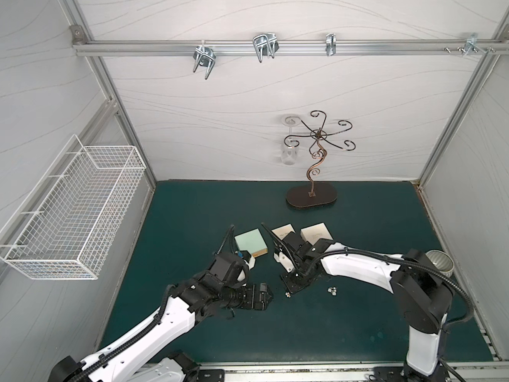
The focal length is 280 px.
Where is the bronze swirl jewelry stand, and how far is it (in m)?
(319, 145), 0.988 m
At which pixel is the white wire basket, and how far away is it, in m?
(101, 185), 0.782 m
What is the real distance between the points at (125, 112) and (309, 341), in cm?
97.9
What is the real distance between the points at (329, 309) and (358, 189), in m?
0.534
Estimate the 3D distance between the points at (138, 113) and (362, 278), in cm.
94.4
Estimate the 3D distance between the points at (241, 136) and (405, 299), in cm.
86.0
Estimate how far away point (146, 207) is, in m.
1.183
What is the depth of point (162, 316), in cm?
50.5
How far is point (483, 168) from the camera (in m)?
0.919
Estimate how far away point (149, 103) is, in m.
0.994
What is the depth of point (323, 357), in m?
0.799
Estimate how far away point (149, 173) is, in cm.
119.7
